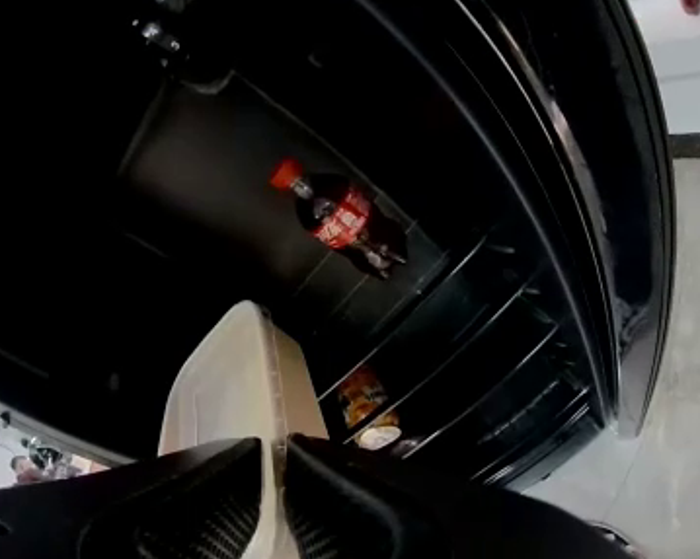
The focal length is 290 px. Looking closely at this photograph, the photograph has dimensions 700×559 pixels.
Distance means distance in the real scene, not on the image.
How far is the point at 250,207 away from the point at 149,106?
0.218 m

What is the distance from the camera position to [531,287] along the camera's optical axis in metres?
0.308

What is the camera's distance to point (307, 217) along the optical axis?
30.2 centimetres

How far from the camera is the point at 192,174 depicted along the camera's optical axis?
0.389 m

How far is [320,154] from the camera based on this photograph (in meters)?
0.436

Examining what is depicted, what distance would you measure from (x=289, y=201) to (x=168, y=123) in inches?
8.70

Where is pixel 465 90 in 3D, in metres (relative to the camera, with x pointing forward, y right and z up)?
(0.136, 0.061, 0.093)

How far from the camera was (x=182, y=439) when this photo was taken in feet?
0.511

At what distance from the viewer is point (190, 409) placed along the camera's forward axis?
0.168 meters

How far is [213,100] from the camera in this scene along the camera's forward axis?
1.161ft

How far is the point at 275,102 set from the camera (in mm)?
382

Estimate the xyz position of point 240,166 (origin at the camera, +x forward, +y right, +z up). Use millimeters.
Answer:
(408, -158, 174)

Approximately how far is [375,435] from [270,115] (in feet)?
1.586

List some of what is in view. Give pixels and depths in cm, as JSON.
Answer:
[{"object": "cola bottle", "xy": [336, 213], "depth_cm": 28.7}]

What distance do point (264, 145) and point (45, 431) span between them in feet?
1.449
